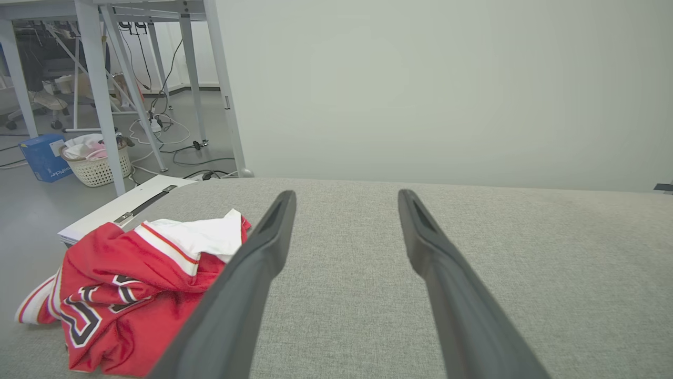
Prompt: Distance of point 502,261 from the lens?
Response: 294 mm or so.

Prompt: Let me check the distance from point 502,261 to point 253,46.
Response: Best guess: 633 mm.

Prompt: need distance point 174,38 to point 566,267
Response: Approximately 3232 mm.

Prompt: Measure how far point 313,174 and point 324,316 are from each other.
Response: The distance is about 527 mm.

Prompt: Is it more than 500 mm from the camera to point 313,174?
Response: yes

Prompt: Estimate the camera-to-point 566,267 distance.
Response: Estimated at 286 mm.

